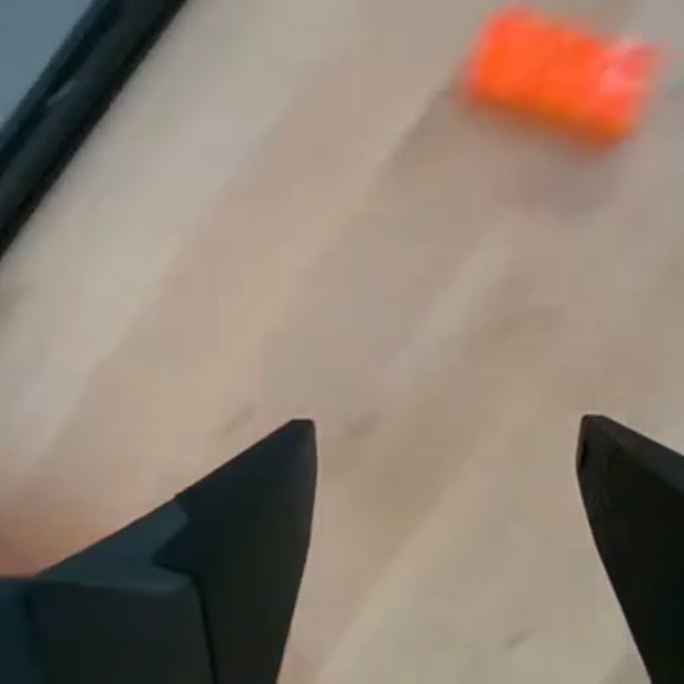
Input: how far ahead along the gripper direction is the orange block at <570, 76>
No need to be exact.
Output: 6 in
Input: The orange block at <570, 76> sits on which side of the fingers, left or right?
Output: right
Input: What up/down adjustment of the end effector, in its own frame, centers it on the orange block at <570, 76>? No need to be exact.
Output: 3 in up
